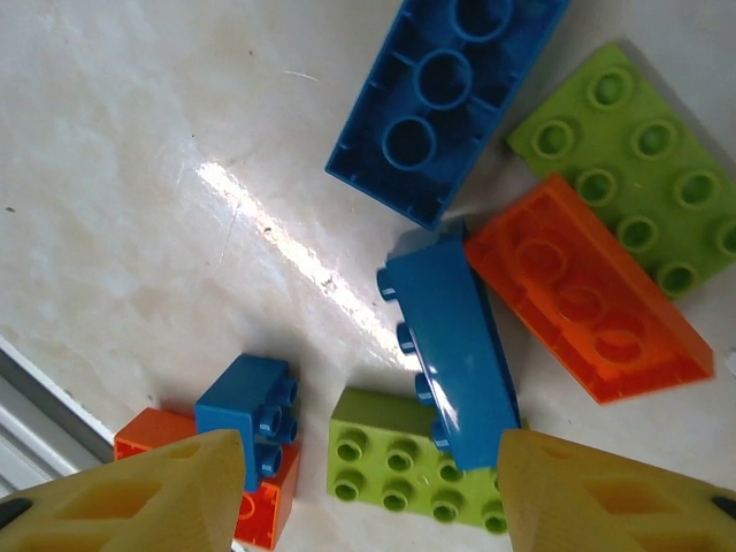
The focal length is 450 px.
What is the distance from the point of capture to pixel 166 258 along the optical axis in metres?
0.158

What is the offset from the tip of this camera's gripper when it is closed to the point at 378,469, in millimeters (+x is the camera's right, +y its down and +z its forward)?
(3, 25, 52)

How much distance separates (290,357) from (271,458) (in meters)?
0.034

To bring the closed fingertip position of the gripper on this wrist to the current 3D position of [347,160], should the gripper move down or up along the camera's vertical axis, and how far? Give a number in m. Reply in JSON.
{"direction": "up", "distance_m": 0.066}

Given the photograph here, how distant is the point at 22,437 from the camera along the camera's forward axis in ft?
0.668

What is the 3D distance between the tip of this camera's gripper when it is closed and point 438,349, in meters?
0.033

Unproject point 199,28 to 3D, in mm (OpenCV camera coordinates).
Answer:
(-49, -74, 131)

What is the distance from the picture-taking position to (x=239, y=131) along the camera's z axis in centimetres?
13.9

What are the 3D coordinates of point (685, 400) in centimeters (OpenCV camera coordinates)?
(9.8, 3.7, 13.8)

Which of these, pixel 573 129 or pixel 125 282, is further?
pixel 125 282

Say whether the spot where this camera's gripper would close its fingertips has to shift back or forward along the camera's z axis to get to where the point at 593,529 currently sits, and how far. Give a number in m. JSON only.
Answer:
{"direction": "back", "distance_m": 0.036}

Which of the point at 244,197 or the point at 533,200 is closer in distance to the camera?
the point at 533,200

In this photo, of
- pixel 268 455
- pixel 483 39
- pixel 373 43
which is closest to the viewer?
pixel 483 39

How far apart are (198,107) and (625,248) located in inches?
5.06

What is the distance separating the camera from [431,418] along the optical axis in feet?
0.484

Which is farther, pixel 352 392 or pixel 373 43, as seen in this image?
pixel 352 392

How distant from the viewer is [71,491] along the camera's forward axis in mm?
66

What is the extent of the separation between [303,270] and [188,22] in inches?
3.19

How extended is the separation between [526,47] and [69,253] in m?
0.166

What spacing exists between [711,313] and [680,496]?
86 millimetres

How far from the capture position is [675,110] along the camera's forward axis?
114mm

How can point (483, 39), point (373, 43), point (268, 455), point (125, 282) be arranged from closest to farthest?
1. point (483, 39)
2. point (373, 43)
3. point (268, 455)
4. point (125, 282)

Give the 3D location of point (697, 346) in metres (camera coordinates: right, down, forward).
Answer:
(0.082, 0.016, 0.111)

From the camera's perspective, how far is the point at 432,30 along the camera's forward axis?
10.2 centimetres

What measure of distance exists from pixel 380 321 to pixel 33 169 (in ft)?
0.436

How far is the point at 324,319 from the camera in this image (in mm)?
154

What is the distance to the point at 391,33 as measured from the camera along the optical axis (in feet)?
0.328
